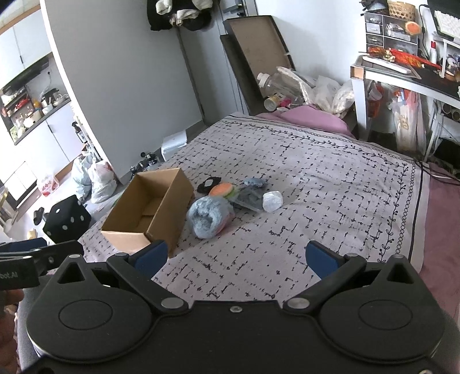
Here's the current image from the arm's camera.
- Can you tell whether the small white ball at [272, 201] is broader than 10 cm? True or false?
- false
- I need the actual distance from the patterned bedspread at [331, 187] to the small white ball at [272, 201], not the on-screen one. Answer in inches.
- ~5.8 in
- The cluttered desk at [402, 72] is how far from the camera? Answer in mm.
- ~381 mm
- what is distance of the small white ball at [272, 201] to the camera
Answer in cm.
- ~44.3 cm
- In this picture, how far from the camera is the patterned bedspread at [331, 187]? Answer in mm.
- ~460 mm
